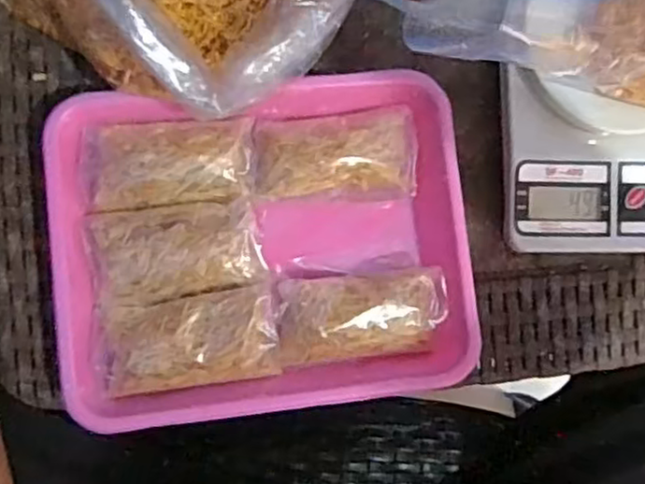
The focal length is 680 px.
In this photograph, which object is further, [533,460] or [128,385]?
[533,460]

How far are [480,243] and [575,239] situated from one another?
55 millimetres

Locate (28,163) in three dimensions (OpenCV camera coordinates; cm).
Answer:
(-16.9, -4.5, 39.2)

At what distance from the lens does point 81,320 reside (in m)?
0.356

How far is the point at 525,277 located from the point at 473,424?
0.156m

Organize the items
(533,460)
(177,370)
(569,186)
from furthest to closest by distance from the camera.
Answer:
(533,460)
(569,186)
(177,370)

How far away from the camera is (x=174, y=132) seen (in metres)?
0.373

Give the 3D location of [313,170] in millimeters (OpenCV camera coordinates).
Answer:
(-5, -39, 377)

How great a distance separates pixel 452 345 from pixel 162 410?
6.39 inches

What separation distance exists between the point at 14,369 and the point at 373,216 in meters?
0.220

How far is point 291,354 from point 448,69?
0.203 meters

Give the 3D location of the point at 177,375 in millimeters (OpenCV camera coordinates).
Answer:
(-77, 70, 361)

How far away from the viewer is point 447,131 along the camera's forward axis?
38.1 centimetres

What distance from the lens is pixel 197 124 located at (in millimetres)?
375

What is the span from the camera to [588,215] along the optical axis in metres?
0.409

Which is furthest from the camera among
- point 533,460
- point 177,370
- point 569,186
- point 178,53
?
point 533,460

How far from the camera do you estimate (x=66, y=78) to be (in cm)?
39.9

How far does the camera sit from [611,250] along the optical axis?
41.4 cm

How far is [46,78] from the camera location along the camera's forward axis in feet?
1.307

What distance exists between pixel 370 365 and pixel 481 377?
7.3 cm

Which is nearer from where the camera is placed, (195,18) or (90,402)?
(90,402)

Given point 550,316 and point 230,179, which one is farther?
point 550,316

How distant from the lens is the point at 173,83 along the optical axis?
1.047ft
